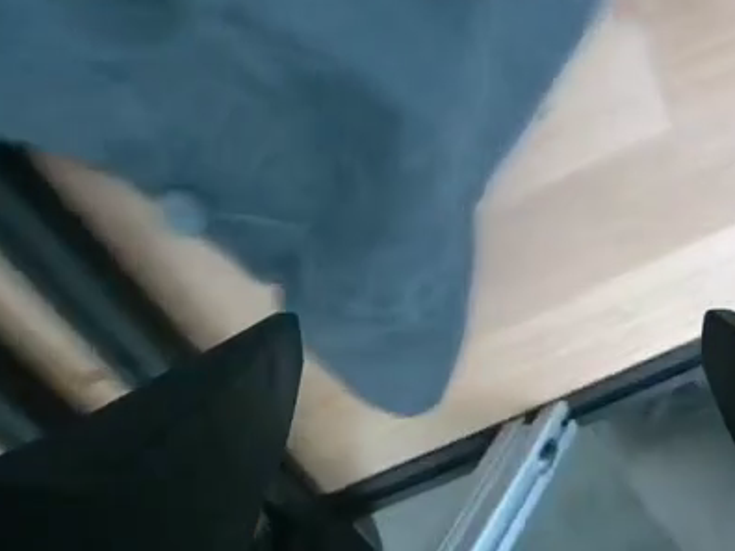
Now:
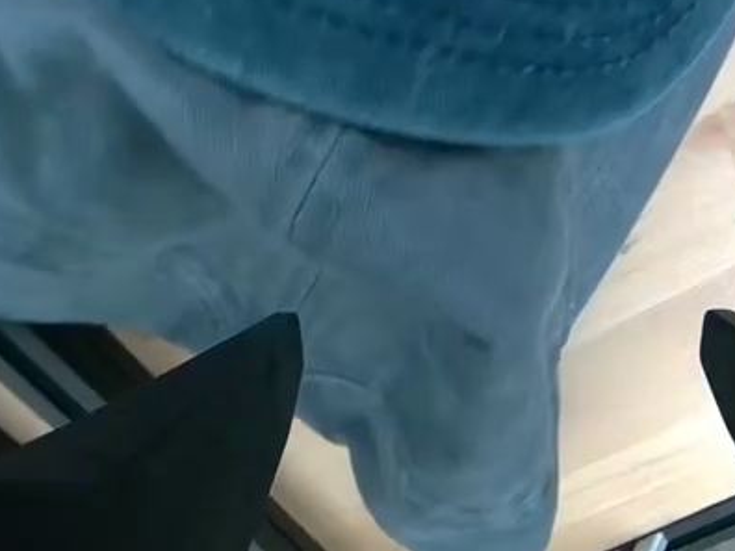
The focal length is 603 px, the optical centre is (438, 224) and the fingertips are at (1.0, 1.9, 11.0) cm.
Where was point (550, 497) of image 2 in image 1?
[457, 311]
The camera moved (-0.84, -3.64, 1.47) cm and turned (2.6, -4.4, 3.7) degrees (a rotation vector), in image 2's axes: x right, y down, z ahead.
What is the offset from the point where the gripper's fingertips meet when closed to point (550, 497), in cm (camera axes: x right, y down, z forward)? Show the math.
Match in image 1: (457, 311)
Lens distortion: small
Without the rotation = (457, 311) rotated by (-2.6, 4.4, -3.7) degrees = (510, 337)
Disparity in y = 337 - 497 = -160 px
Pixels from centre = 337 - 224 = 113 px
Depth = (focal length * move down - pixels from centre * move ahead) / disparity = (603 * (-3.64) - 113 * 1.47) / (-160) = (-2194.92 - 166.11) / (-160) = -2361.03 / (-160) = 14.8 cm
Right of the camera = (x - centre x) * depth / focal length = (550 - 438) * 14.8 / 603 = 2.7 cm
Down from the camera = (y - centre y) * depth / focal length = (497 - 224) * 14.8 / 603 = 6.7 cm
From the fingertips = (right, down, depth) - fingertips = (2.7, 6.7, 14.8) - (1.0, 1.9, 11.0) = (1.7, 4.8, 3.8) cm
Between the fingers? no
